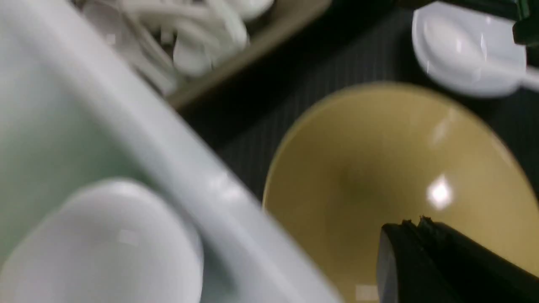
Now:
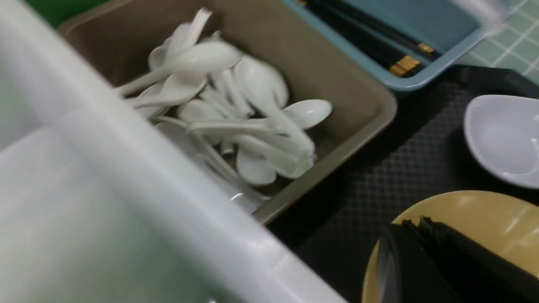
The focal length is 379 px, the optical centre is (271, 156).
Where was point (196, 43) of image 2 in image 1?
out of view
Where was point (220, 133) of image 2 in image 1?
[158, 18]
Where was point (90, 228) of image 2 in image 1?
[19, 106]
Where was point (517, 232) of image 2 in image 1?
[440, 135]
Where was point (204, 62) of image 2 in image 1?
out of view
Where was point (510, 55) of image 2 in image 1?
out of view
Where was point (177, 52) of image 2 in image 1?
out of view
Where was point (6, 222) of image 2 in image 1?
out of view
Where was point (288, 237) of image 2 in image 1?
[219, 129]
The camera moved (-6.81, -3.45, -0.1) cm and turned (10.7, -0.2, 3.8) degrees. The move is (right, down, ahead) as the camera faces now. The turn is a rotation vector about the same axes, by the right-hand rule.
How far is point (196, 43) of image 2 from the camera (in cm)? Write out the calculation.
Match in image 1: out of view, so can't triangulate
Estimated depth: about 47.5 cm
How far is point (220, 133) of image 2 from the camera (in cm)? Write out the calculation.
Match in image 1: (158, 18)
Lens distortion: small
Without the rotation = (158, 18) rotated by (-10.7, 0.2, -3.8) degrees = (158, 101)
Shift in x = 158 - 220 = -62 px
Pixels from centre = 158 - 271 = -113 px
Depth = (focal length * move right - pixels from centre * move ahead) / shift = (379 * (-6.81) - (-113) * (-0.1)) / (-62) = (-2580.99 - 11.3) / (-62) = -2592.29 / (-62) = 41.8 cm
